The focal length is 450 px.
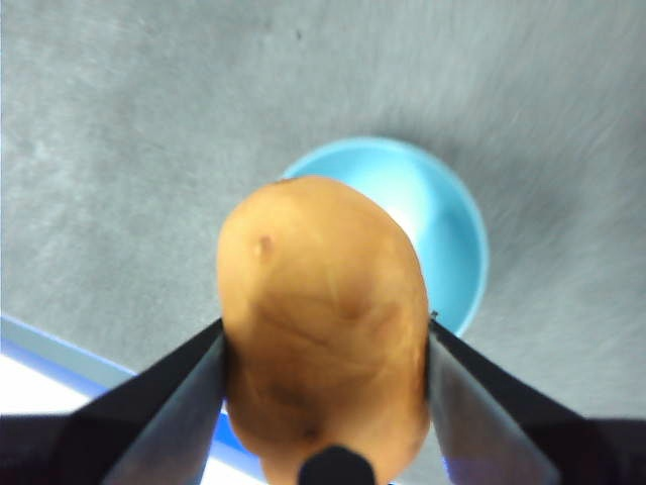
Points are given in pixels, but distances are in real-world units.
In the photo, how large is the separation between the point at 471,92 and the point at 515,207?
7.4 cm

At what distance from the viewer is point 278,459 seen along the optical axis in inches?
4.08

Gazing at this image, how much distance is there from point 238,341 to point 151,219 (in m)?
0.249

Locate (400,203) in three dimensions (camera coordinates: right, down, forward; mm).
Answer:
(40, -22, 264)

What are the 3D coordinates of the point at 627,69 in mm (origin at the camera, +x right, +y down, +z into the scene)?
(163, -95, 251)

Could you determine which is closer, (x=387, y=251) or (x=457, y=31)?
(x=387, y=251)

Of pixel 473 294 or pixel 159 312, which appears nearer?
pixel 473 294

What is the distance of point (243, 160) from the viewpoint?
0.311m

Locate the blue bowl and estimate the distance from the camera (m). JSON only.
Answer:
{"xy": [444, 227], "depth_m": 0.249}

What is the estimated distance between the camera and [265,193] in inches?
4.42

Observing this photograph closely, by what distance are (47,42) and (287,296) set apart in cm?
38.6

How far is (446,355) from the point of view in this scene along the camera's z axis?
10.8 centimetres

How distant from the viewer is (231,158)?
0.314m

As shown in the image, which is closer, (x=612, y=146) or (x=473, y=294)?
(x=473, y=294)

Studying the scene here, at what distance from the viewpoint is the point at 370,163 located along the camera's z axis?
24.1cm

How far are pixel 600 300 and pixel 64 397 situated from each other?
0.370 meters

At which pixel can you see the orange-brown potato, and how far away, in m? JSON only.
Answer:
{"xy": [324, 324], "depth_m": 0.099}

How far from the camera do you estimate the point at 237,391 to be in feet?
0.359

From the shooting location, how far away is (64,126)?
35.6 cm
